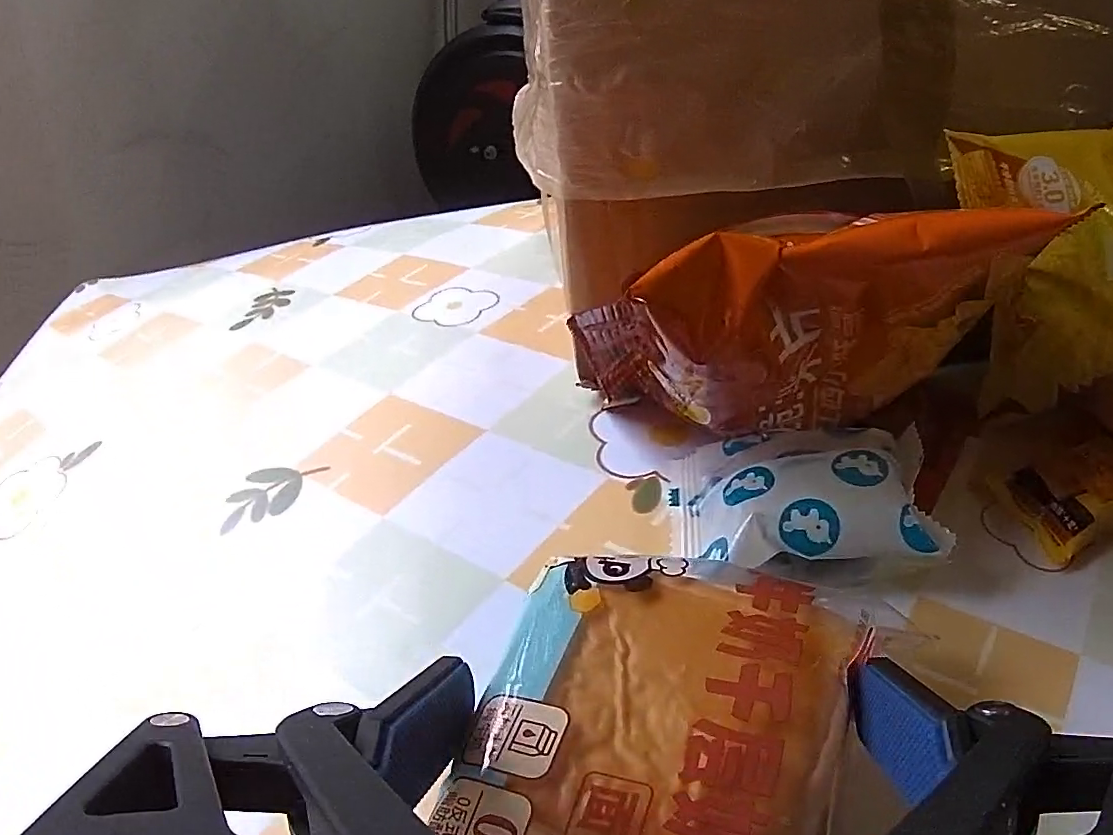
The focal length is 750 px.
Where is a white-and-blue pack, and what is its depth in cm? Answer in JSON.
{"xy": [816, 509], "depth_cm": 20.1}
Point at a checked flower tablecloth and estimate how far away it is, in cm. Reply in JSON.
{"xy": [226, 439], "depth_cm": 27.7}
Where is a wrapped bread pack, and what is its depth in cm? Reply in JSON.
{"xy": [676, 779], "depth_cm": 11.9}
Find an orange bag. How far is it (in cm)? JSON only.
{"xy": [826, 309], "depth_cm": 18.2}
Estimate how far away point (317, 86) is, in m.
1.08
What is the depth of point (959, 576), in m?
0.22
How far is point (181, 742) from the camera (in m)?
0.08
